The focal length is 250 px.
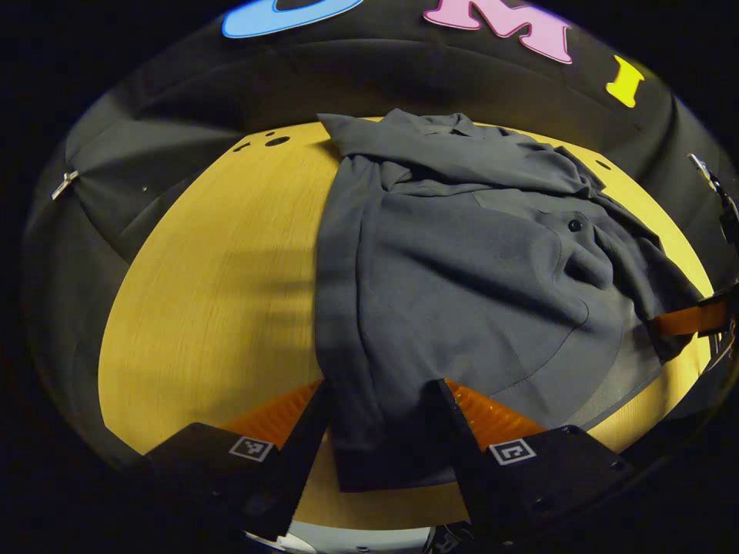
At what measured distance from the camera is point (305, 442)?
78 mm

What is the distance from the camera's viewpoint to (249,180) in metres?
0.314

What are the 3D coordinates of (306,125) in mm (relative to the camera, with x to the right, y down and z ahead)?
(-156, -407, 470)

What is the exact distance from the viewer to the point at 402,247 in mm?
191

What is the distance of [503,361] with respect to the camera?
13.2cm

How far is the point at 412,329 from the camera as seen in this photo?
153 millimetres

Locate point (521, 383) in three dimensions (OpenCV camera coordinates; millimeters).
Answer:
(94, 76, 120)

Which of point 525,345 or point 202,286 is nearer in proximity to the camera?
point 525,345

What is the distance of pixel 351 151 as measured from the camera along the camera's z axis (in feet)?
0.879

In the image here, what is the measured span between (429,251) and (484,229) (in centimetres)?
5.1

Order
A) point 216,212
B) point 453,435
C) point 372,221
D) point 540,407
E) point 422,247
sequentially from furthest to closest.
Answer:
point 216,212 → point 372,221 → point 422,247 → point 540,407 → point 453,435

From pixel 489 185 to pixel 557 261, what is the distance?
0.440 feet

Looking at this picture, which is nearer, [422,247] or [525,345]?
[525,345]

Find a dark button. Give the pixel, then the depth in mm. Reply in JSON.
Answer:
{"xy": [575, 225], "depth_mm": 172}

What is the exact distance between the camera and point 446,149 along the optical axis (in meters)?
0.239

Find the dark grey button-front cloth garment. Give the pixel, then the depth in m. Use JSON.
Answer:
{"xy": [465, 277], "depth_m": 0.168}

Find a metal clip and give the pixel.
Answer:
(64,185)

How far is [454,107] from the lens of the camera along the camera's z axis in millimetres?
419

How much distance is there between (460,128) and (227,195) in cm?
43.5

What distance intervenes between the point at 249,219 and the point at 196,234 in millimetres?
81

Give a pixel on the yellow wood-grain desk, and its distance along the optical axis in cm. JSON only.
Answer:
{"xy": [204, 292], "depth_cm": 18.9}
